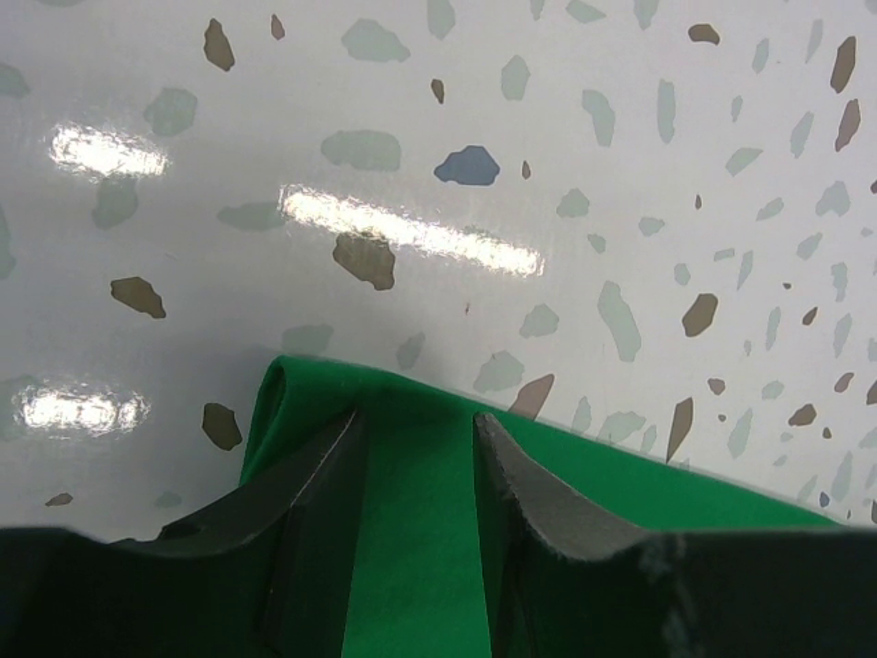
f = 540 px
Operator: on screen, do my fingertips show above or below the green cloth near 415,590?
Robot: Above.
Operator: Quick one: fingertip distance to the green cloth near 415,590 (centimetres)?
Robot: 6.6 cm.
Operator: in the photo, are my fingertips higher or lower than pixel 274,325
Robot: Lower.
